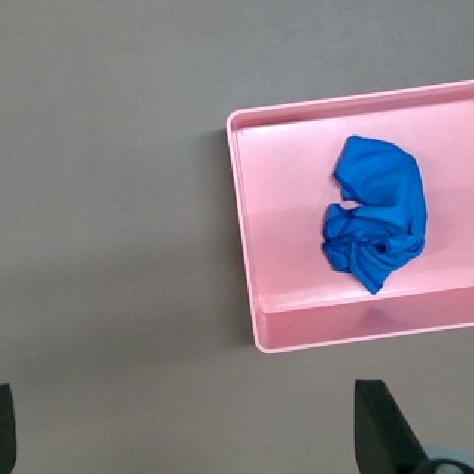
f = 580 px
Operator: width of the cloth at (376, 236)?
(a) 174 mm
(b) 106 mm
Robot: b
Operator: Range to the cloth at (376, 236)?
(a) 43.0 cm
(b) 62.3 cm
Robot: b
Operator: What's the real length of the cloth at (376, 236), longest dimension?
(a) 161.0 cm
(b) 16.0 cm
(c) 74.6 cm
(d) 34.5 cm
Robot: b
